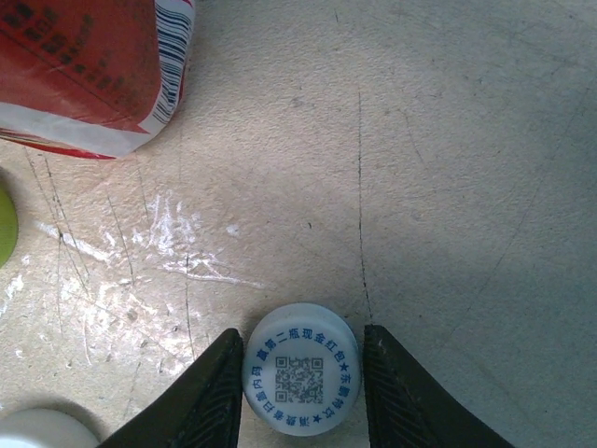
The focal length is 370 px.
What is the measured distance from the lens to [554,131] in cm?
9.5

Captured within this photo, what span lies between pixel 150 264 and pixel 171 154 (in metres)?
0.031

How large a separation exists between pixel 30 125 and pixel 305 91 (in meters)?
0.063

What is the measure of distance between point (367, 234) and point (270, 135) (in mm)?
37

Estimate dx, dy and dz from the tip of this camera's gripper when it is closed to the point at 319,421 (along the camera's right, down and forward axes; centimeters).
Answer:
(0.4, 1.6, -0.8)

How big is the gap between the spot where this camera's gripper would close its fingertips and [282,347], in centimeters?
0.9

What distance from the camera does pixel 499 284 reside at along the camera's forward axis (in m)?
0.096

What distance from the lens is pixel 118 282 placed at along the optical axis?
3.99 inches

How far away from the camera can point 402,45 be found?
9.7cm

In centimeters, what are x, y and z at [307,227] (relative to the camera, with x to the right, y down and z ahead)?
(0.2, 0.1, 9.9)

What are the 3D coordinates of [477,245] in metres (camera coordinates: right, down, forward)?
(0.047, 0.006, 0.097)

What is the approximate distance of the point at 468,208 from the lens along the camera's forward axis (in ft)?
0.317

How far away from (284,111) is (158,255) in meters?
0.052

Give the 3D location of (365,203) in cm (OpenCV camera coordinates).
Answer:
(1.8, -0.5, 9.8)

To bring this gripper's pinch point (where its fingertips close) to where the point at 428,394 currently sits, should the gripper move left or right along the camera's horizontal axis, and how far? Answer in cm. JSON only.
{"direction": "right", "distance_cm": 2.0}

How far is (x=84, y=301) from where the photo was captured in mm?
102

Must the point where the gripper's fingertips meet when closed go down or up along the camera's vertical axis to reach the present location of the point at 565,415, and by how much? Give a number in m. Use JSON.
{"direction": "down", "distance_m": 0.019}

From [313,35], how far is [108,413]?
11.9 cm

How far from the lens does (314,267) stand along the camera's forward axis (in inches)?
3.89

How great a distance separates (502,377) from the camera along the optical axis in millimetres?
97

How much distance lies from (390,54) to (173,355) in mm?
101

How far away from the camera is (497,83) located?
9.6cm
